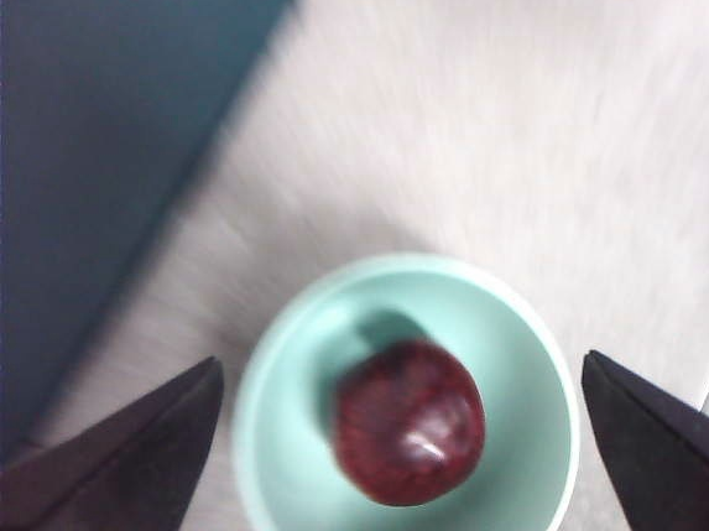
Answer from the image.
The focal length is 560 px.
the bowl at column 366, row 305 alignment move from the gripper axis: 1.8 cm to the left, 4.3 cm down
